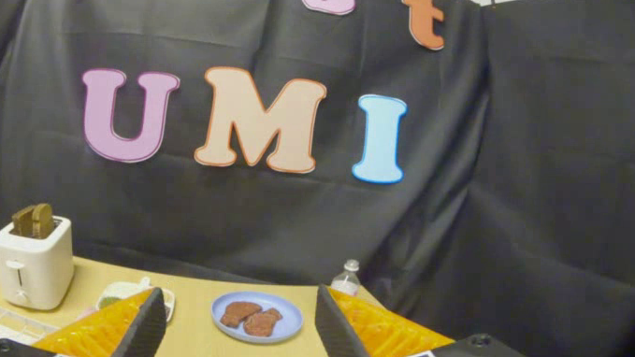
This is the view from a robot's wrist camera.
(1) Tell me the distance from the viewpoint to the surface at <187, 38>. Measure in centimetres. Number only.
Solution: 76.9
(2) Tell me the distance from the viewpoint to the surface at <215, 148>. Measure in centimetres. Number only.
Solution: 82.5
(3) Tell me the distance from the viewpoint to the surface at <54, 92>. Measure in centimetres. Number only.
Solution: 64.5
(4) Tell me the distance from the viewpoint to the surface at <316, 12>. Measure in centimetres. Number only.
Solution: 86.0
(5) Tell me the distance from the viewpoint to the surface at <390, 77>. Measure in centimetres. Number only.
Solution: 95.0
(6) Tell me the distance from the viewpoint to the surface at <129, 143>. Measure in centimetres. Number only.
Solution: 75.5
